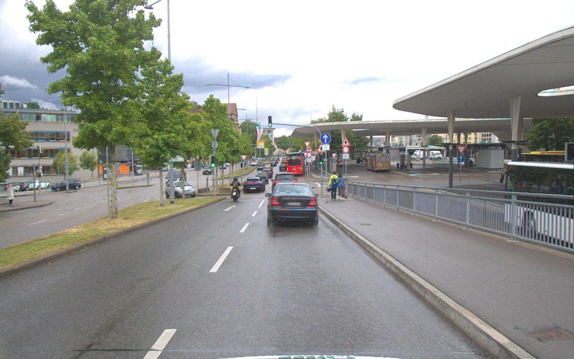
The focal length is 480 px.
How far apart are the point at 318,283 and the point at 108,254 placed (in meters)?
4.65

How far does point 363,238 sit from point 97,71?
9.61 metres

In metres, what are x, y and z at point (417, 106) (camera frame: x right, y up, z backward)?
(10.63, 5.64, -40.71)

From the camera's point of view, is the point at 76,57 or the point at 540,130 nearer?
the point at 76,57

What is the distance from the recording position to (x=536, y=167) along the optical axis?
20.7m

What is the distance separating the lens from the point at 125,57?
14315mm

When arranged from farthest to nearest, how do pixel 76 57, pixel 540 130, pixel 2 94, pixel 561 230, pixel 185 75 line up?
pixel 540 130
pixel 2 94
pixel 185 75
pixel 76 57
pixel 561 230

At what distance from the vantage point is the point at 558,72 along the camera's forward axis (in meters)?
21.7

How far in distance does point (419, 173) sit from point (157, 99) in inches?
2204

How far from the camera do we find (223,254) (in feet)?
31.6

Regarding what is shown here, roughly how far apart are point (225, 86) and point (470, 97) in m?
36.4

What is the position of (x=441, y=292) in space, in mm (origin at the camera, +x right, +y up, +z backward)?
(1857, -1368, -5976)

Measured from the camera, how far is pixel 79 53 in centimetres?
1454

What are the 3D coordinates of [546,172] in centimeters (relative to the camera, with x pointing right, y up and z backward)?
(1042, 16, -1977)

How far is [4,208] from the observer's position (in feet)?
125

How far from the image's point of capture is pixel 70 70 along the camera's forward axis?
14.4 metres

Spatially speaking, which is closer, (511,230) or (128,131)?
(511,230)

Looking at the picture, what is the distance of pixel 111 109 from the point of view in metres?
15.3

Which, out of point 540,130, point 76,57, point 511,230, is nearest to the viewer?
point 511,230

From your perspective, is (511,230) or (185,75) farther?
(185,75)

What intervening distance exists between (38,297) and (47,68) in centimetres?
1041

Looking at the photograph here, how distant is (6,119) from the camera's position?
41206 mm

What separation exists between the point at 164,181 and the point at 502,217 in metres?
18.8
